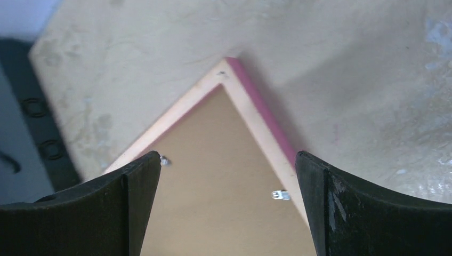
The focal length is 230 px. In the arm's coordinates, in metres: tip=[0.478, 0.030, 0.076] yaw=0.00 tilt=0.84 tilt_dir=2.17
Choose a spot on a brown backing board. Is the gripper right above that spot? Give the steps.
Brown backing board: at (218, 216)
Going straight down, the gripper lands at: (262, 137)
Error right in the image: about -0.056 m
Error up in the image: about -0.101 m
Image right, in the arm's axes = (cos(yaw), sin(yaw)) = (cos(0.00), sin(0.00)) = (1.000, 0.000)
Image up, in the arm's axes = (-sin(yaw), cos(yaw)) = (0.000, 1.000)
Move = error right * image right + error up * image up = -0.056 * (1.000, 0.000) + (-0.101) * (0.000, 1.000) = (-0.056, -0.101) m
Target = tip + move = (0.478, 0.030) + (-0.056, -0.101) = (0.422, -0.071) m
Length of the move = sqrt((-0.056)^2 + (-0.101)^2) = 0.115 m
Lined up (within 0.02 m)? 0.115 >= 0.02, so no
